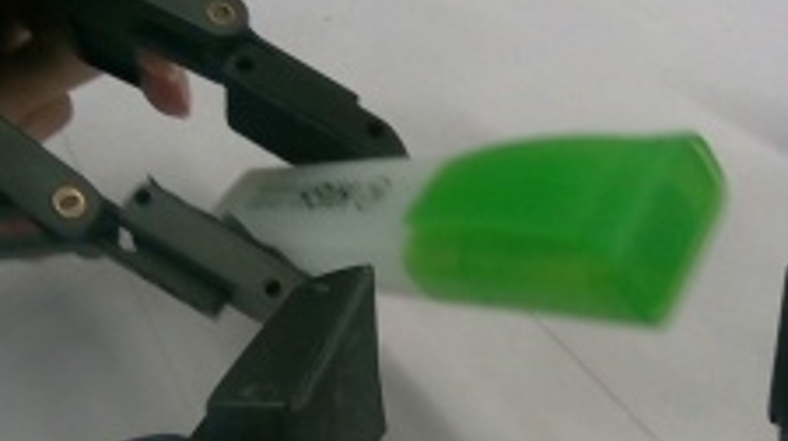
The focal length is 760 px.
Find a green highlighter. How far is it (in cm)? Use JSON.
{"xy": [551, 222], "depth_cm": 10.1}
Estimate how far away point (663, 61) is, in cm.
26.9
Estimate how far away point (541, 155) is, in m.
0.110
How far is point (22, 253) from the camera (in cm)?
13.2
